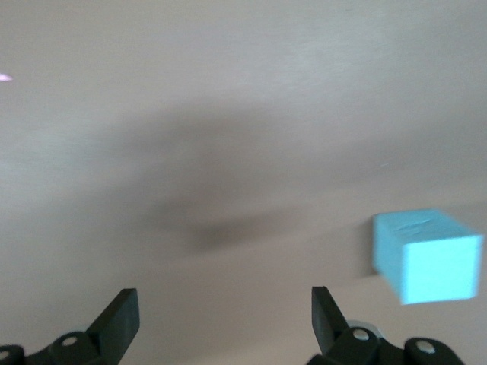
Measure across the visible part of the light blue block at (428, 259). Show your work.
Real size ≈ 8.6 cm
Edge pixels: (424, 209), (432, 301)
Size in pixels = √((432 − 424)² + (301 − 209)²) = 92 px
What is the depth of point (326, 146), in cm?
27.3
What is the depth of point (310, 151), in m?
0.275
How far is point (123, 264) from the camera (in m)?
0.310
